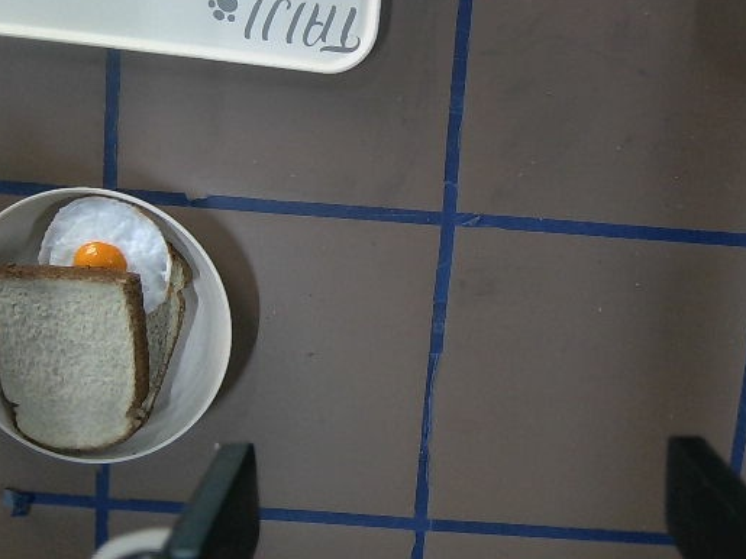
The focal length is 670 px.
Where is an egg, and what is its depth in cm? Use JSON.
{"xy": [96, 232], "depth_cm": 46.5}
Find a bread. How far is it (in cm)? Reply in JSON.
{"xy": [67, 323], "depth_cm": 45.9}
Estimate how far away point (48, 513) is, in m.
0.52
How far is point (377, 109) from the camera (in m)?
0.48
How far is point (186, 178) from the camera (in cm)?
48.7
